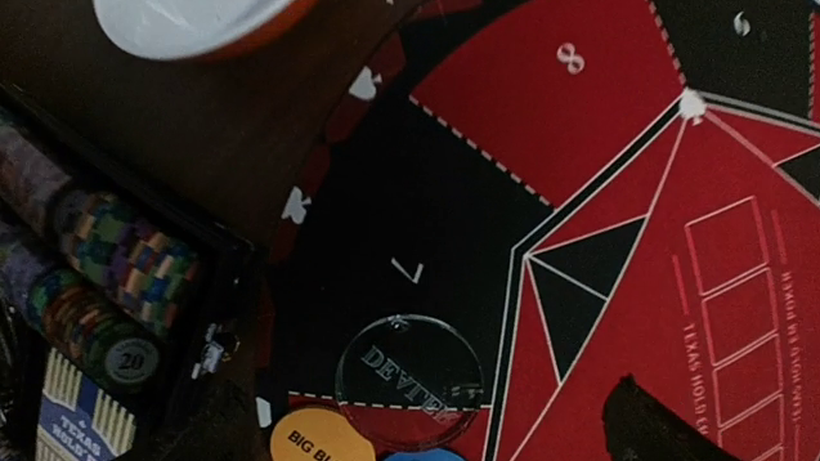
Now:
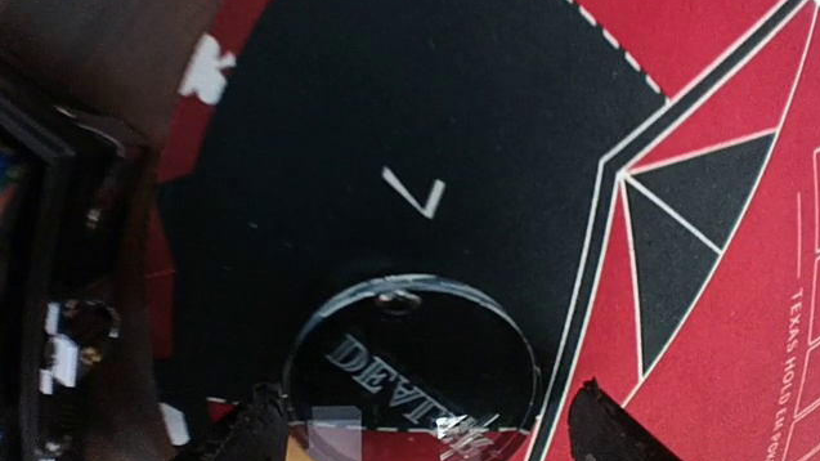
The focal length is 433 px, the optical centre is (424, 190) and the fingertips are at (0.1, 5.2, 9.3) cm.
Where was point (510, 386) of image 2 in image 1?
[466, 378]
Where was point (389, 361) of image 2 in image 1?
[395, 361]
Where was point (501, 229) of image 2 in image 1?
[456, 288]
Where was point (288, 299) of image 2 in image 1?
[340, 328]
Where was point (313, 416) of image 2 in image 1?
[353, 397]
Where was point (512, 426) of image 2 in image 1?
[471, 407]
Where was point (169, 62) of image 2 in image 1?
[274, 200]
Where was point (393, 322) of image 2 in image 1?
[397, 337]
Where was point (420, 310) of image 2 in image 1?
[411, 330]
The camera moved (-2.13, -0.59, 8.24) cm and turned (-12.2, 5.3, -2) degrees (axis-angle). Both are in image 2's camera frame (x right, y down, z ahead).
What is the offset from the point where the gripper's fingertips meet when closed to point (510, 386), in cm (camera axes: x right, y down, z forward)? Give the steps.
Same point in image 1: (466, 378)
Lens distortion: large, but it has little effect on this depth
With the camera's turn undone = (466, 378) rotated by (12.2, -5.3, 2) degrees = (420, 276)
Shift in y = 276 - 386 = -110 px
Pixels from centre = 276 - 190 = 86 px
Depth = (focal length * move down - pixels from centre * move ahead) / shift = (433 * (-0.59) - 86 * 8.24) / (-110) = (-255.47 - 708.64) / (-110) = -964.11 / (-110) = 8.8 cm
Right of the camera ≈ 1.9 cm
Down from the camera ≈ 4.3 cm
From the fingertips = (right, down, depth) - fingertips = (1.9, 4.3, 8.8) - (0.1, 5.2, 9.3) = (1.8, -0.9, -0.5) cm
Is that point where the fingertips would close? maybe
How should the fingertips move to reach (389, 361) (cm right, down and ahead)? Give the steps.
Same point in image 1: (395, 361)
Lens distortion: small
With the camera's turn undone = (395, 361) rotated by (12.2, -5.3, 2) degrees = (353, 261)
Shift in y = 261 - 361 = -100 px
Pixels from centre = 261 - 190 = 71 px
Depth = (focal length * move down - pixels from centre * move ahead) / shift = (433 * (-0.59) - 71 * 8.24) / (-100) = (-255.47 - 585.04) / (-100) = -840.51 / (-100) = 8.4 cm
Right of the camera ≈ -0.7 cm
Down from the camera ≈ 3.5 cm
From the fingertips = (right, down, depth) - fingertips = (-0.7, 3.5, 8.4) - (0.1, 5.2, 9.3) = (-0.8, -1.7, -0.9) cm
Is that point where the fingertips would close? no
